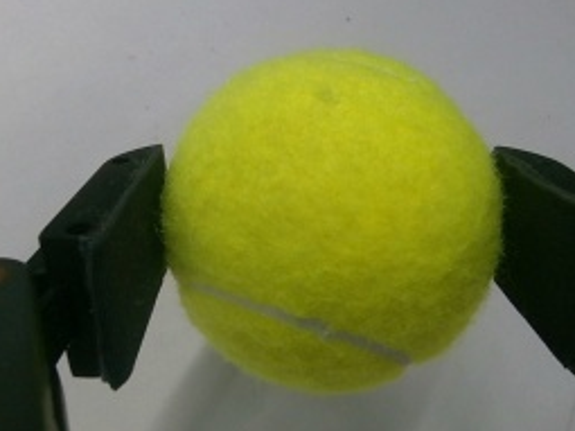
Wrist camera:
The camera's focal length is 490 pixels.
depth from camera for the tennis ball at (330, 217)
around 84 mm

Need to know the nearer one: the spot at pixel (488, 418) or the spot at pixel (366, 25).
the spot at pixel (488, 418)

The spot at pixel (147, 292) from the spot at pixel (170, 294), distance?
around 64 mm

